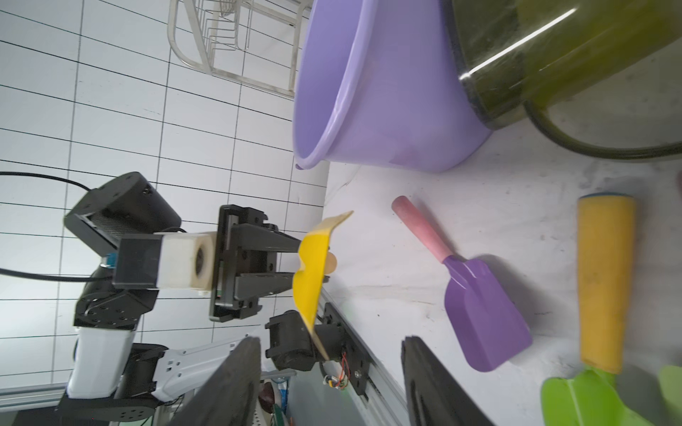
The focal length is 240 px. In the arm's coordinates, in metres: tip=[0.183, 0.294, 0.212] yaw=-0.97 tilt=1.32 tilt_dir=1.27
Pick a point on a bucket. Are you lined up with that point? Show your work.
Bucket: at (382, 110)
Spot straight below the gripper: (574, 341)
Error right in the image ≈ -0.019 m
Error up in the image ≈ 0.154 m
Image right, in the arm's axes = (cos(yaw), sin(yaw)) = (cos(-0.97), sin(-0.97)) = (0.565, -0.825)
Image up, in the arm's axes = (-sin(yaw), cos(yaw)) = (0.825, 0.565)
Move = error right × image right + error up × image up = -0.019 × (0.565, -0.825) + 0.154 × (0.825, 0.565) = (0.116, 0.103) m
Goal = tip + move = (0.183, 0.294) + (0.116, 0.103) = (0.299, 0.397) m
Distance to move = √(0.116² + 0.103²) = 0.155 m
Lined up (within 0.02 m)? 0.155 ≥ 0.02, so no
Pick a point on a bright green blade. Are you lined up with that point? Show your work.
Bright green blade: at (581, 401)
Spot straight below the gripper: (574, 341)
Error right in the image ≈ -0.006 m (as if seen from straight overhead; perspective puts the point's pixel right of the landing spot)
Error up in the image ≈ -0.031 m
Image right, in the arm's axes = (cos(yaw), sin(yaw)) = (cos(-0.97), sin(-0.97)) = (0.565, -0.825)
Image up, in the arm's axes = (-sin(yaw), cos(yaw)) = (0.825, 0.565)
Move = error right × image right + error up × image up = -0.006 × (0.565, -0.825) + (-0.031) × (0.825, 0.565) = (-0.029, -0.013) m
Goal = tip + move = (0.183, 0.294) + (-0.029, -0.013) = (0.154, 0.281) m
Distance to move = √((-0.029)² + (-0.013)²) = 0.032 m
Lined up (within 0.02 m)? 0.032 ≥ 0.02, so no
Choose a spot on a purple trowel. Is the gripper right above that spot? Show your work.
Purple trowel: at (486, 320)
Spot straight below the gripper: (574, 341)
Error right in the image ≈ -0.066 m
Error up in the image ≈ 0.011 m
Image right, in the arm's axes = (cos(yaw), sin(yaw)) = (cos(-0.97), sin(-0.97)) = (0.565, -0.825)
Image up, in the arm's axes = (-sin(yaw), cos(yaw)) = (0.825, 0.565)
Move = error right × image right + error up × image up = -0.066 × (0.565, -0.825) + 0.011 × (0.825, 0.565) = (-0.028, 0.061) m
Goal = tip + move = (0.183, 0.294) + (-0.028, 0.061) = (0.155, 0.355) m
Distance to move = √((-0.028)² + 0.061²) = 0.067 m
Lined up (within 0.02 m)? 0.067 ≥ 0.02, so no
